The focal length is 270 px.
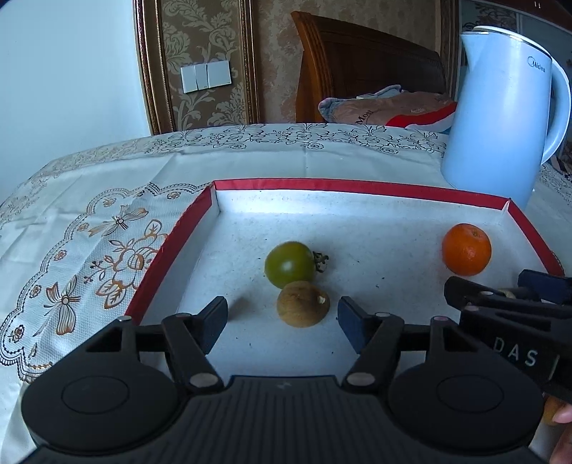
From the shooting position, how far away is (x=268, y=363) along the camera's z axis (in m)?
0.145

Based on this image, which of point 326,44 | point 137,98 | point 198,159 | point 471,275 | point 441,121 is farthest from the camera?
point 441,121

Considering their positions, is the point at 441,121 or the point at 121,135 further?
the point at 441,121

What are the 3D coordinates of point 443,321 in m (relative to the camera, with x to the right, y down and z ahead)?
(0.061, 0.032, 0.085)

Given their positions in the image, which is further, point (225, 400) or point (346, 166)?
point (346, 166)

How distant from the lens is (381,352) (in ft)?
0.235

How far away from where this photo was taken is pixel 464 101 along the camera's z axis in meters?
0.253

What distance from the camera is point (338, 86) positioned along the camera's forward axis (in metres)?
1.034

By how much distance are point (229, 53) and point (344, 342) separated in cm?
95.0

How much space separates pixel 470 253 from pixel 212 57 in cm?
91.4

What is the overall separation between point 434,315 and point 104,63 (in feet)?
3.125

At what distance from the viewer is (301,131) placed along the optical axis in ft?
1.517

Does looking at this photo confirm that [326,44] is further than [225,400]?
Yes

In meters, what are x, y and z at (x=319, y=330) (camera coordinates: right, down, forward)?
(0.023, 0.059, 0.161)

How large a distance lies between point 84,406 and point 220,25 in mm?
997

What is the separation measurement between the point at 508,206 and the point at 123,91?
945 mm

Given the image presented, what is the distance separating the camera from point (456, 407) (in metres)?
0.043

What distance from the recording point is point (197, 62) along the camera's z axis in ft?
2.312

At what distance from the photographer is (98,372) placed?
2.09 inches

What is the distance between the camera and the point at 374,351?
0.238 ft

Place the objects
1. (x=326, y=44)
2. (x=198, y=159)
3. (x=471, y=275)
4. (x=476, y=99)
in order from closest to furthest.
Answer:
(x=471, y=275) < (x=476, y=99) < (x=198, y=159) < (x=326, y=44)

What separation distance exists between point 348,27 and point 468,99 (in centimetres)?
114.0

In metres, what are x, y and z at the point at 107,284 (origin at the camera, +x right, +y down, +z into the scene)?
(-0.150, 0.040, 0.191)
